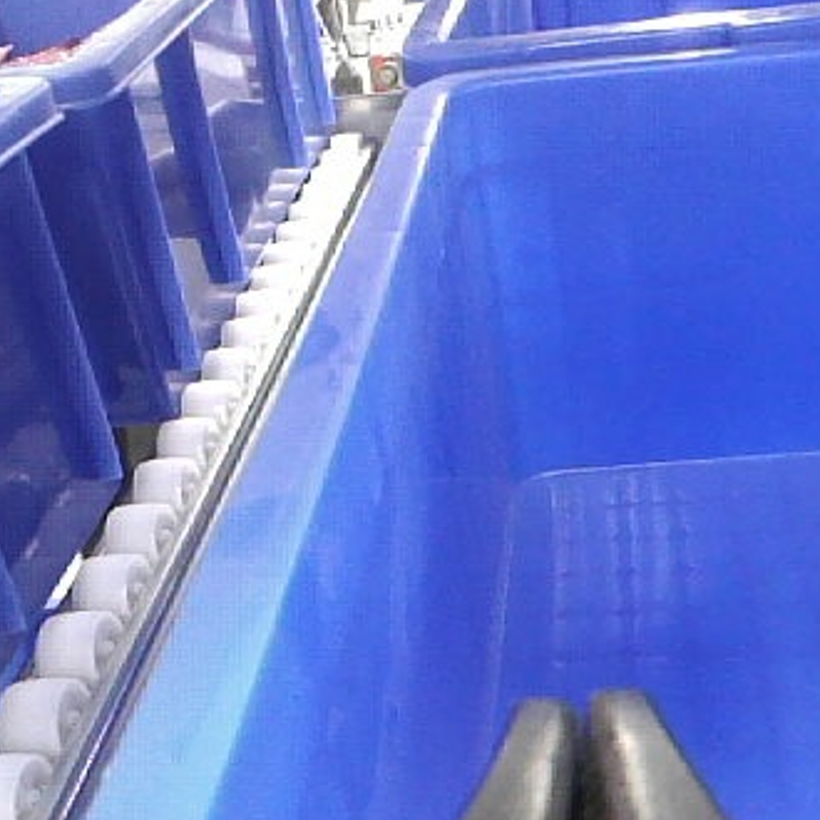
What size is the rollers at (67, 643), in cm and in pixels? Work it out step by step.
Actual size ≈ 2.6 cm
Edge pixels: (37, 636), (110, 653)
Size in the image = sqrt((110 - 37)^2 + (653 - 636)^2) = 75 px
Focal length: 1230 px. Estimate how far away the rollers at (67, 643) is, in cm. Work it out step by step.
Depth = focal length * actual size / size in the image = 1230 * 2.6 / 75 = 42.6 cm
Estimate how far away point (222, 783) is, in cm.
14.7
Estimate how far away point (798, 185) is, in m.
0.43
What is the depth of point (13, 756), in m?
0.40
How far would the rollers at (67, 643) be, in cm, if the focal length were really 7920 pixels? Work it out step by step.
Depth = focal length * actual size / size in the image = 7920 * 2.6 / 75 = 274.6 cm
